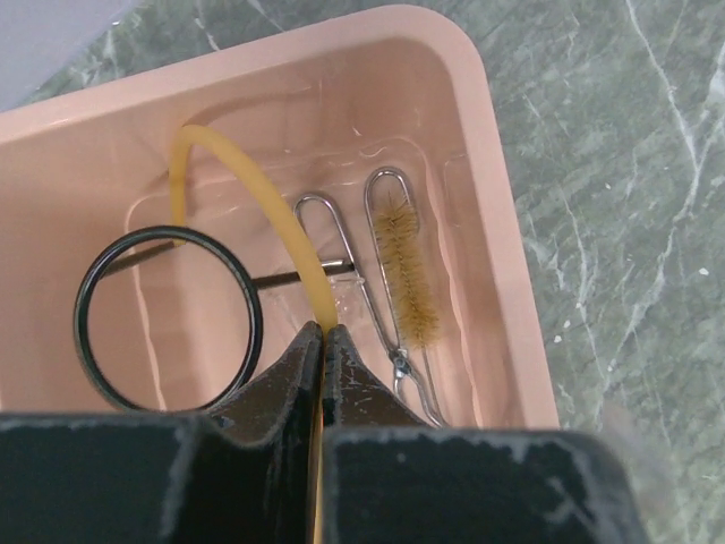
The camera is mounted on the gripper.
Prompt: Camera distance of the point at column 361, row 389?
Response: about 0.093 m

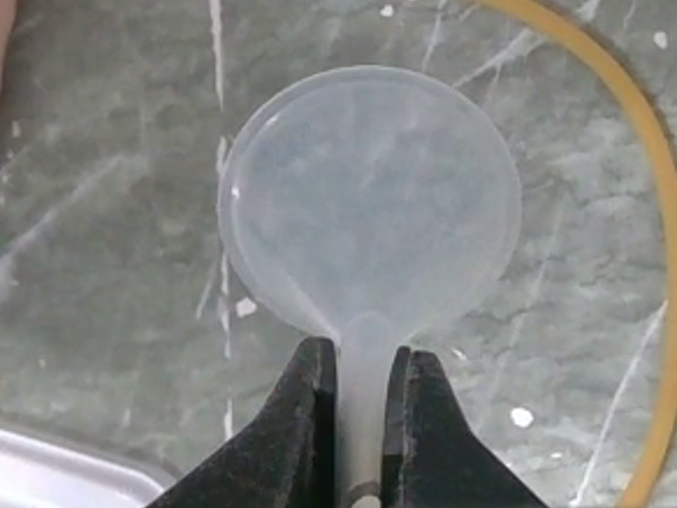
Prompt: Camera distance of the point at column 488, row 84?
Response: about 0.330 m

